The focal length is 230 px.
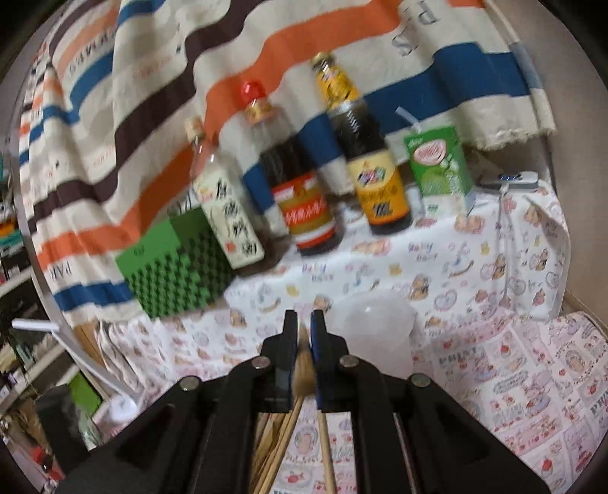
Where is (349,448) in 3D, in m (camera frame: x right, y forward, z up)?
(0.048, 0.173, -0.195)

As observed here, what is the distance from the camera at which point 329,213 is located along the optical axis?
0.995 ft

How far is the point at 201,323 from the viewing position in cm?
35.0

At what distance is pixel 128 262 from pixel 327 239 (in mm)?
316

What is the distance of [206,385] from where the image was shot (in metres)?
0.069

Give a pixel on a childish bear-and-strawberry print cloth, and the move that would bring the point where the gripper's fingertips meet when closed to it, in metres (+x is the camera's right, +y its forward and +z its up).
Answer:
(474, 258), offset (0.220, 0.110, 0.033)

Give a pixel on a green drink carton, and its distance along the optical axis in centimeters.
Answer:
[440, 167], 22.3 centimeters

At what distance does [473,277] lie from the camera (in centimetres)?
24.8

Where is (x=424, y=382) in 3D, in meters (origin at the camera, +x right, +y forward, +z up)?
(0.042, 0.063, -0.043)

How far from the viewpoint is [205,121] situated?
310mm

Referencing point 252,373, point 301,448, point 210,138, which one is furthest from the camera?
point 210,138

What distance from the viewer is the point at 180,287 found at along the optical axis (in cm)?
30.1

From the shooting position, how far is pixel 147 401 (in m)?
0.338

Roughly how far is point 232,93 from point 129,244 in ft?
1.135

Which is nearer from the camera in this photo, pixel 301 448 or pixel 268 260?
pixel 301 448

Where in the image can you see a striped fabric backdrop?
[265,49]

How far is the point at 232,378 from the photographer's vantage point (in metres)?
0.068

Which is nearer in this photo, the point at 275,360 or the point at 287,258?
the point at 275,360

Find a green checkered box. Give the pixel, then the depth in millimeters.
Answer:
(178, 262), 283 millimeters

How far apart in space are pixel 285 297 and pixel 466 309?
26.3 cm

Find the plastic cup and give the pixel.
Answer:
(374, 334)

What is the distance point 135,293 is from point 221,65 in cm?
39.8
